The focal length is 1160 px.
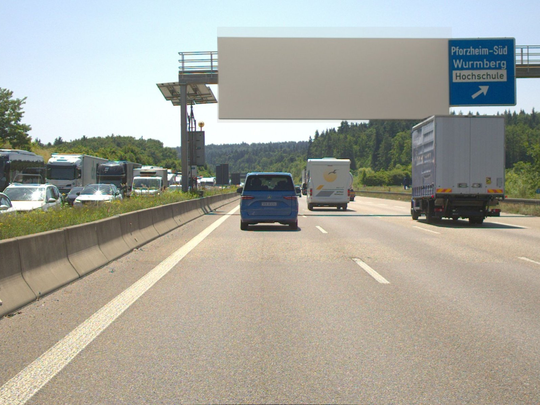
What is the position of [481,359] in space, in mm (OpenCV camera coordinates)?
(1779, 1316, 9729)

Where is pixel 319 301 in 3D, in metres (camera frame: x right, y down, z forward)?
(0.62, 1.23, 14.45)

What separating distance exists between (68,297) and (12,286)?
4.59 feet

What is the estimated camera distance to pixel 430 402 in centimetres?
790

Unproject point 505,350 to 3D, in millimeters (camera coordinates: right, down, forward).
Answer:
(2090, 1298, 10244)

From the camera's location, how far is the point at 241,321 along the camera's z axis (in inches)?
484

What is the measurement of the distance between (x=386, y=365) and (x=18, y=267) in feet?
20.0

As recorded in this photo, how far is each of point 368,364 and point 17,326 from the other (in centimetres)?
412

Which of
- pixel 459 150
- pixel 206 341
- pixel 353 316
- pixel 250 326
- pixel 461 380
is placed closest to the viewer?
pixel 461 380

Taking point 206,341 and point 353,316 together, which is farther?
point 353,316

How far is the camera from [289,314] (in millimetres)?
13027

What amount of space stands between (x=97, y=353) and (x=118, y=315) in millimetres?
2824

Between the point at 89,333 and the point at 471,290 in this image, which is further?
the point at 471,290

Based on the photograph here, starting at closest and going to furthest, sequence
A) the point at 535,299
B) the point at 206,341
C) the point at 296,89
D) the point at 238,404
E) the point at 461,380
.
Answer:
the point at 238,404
the point at 461,380
the point at 206,341
the point at 535,299
the point at 296,89

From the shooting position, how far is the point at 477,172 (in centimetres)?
4053

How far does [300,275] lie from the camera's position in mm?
18427

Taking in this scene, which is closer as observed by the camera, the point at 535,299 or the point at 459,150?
the point at 535,299

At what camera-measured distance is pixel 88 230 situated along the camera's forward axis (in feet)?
63.4

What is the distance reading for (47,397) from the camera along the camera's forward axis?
8170 millimetres

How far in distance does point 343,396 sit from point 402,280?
932 cm

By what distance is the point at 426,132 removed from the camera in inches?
1837

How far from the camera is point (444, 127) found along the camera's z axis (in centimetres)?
4234

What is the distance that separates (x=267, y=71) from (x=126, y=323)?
48356 millimetres
